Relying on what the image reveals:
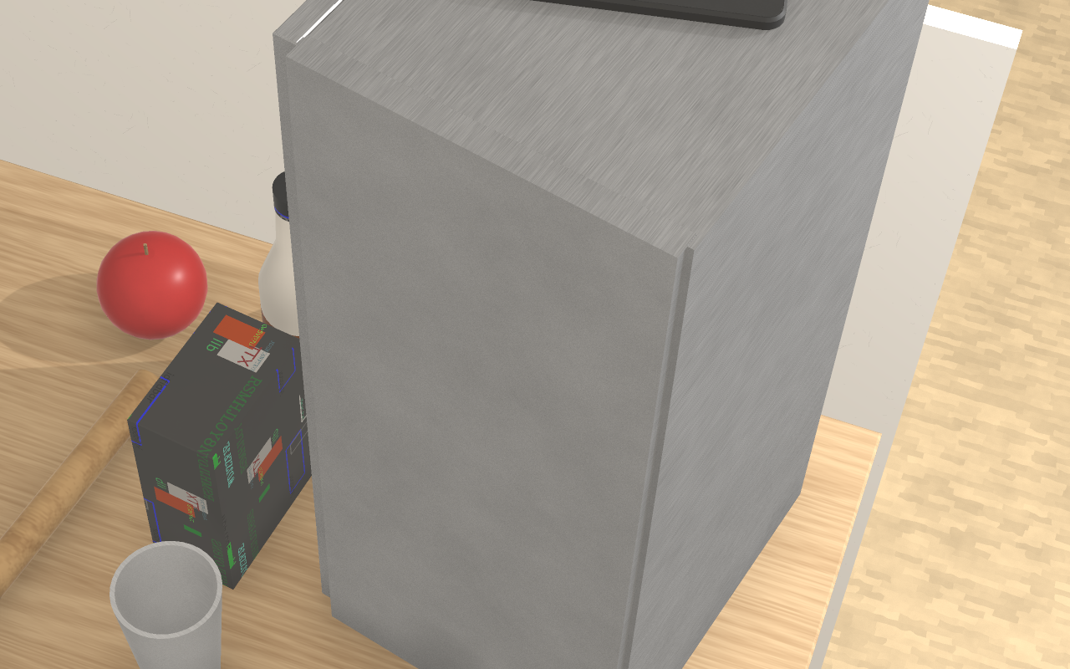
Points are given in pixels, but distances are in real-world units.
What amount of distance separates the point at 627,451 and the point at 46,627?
51.6 centimetres

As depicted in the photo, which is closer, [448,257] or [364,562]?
[448,257]

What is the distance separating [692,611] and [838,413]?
1.942 ft

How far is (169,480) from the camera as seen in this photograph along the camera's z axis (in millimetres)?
1315

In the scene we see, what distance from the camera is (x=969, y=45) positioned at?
1481 mm

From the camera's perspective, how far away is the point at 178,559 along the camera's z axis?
1295 mm

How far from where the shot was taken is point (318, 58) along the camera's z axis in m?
0.960

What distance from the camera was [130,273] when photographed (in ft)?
4.791

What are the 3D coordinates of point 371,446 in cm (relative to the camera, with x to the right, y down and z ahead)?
(-9.2, 6.3, 118.2)

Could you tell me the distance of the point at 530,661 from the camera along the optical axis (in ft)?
4.132

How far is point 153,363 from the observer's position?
4.920 ft

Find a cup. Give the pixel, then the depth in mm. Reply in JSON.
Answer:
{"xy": [170, 605], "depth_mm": 1330}

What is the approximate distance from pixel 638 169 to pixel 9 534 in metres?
0.635

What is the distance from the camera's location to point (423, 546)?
1.234m

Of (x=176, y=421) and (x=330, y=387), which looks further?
(x=176, y=421)

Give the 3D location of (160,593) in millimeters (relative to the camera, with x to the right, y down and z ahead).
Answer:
(-235, 163, 1318)

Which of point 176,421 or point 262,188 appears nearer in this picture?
point 176,421

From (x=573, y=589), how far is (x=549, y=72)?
1.089 feet
